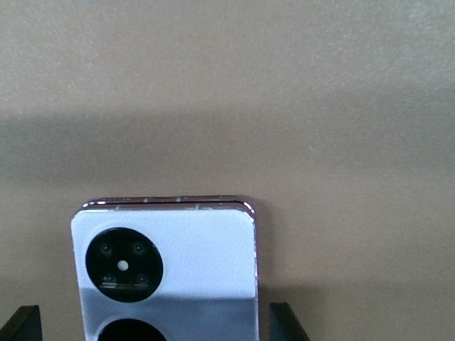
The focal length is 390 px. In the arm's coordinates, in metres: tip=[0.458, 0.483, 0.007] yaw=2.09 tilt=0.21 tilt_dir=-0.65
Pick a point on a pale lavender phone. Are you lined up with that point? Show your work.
Pale lavender phone: at (189, 270)
Going straight down, the gripper lands at: (155, 311)
Error right in the picture: about 0.016 m
Error up in the picture: about 0.024 m
Picture right, in the arm's axes = (cos(yaw), sin(yaw)) = (cos(2.09), sin(2.09)) = (-0.496, 0.868)
Picture up, in the arm's axes = (-sin(yaw), cos(yaw)) = (-0.868, -0.496)
Move = error right * picture right + error up * picture up = 0.016 * (-0.496, 0.868) + 0.024 * (-0.868, -0.496) = (-0.029, 0.002) m
New position = tip + move = (0.458, 0.483) + (-0.029, 0.002) = (0.429, 0.485) m
Length of the move = sqrt((-0.029)^2 + 0.002^2) = 0.029 m
Lined up (within 0.02 m)? 0.029 >= 0.02, so no
